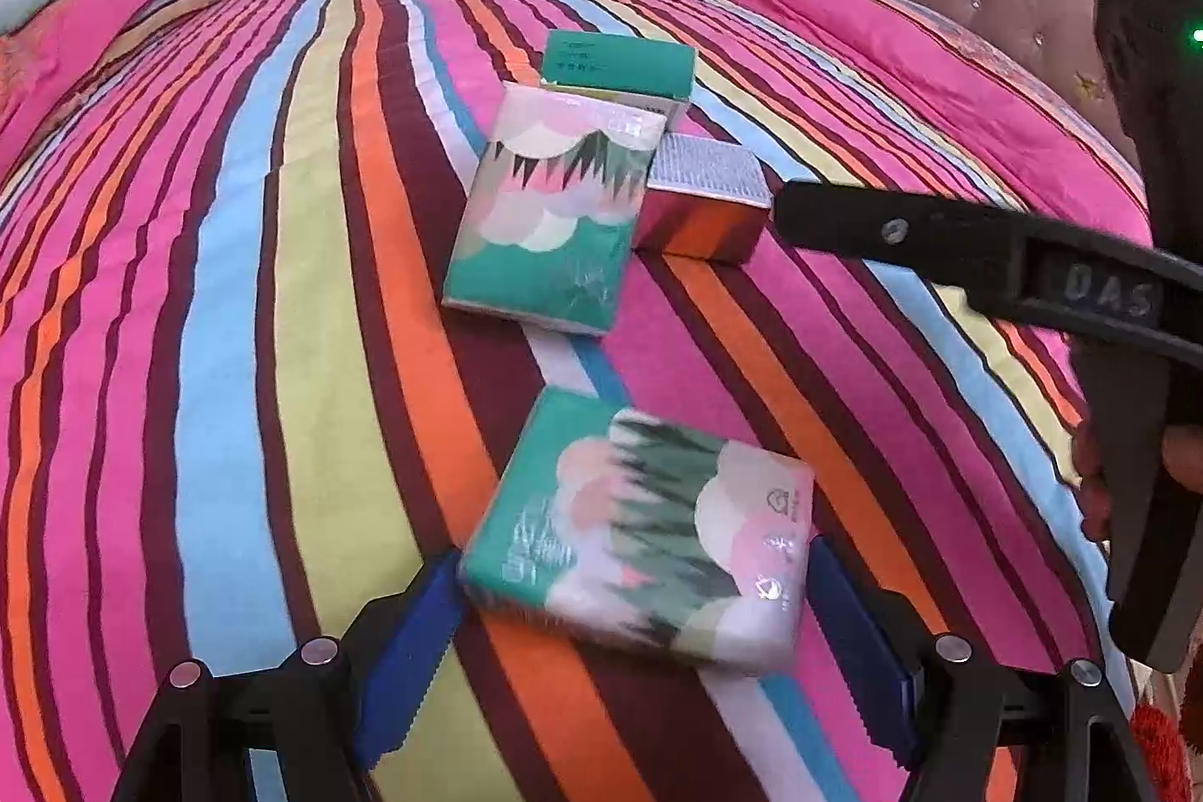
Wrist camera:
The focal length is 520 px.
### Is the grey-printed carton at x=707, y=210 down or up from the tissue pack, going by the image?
up

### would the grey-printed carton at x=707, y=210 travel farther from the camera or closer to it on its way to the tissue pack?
closer

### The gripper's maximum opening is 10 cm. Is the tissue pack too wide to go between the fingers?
no

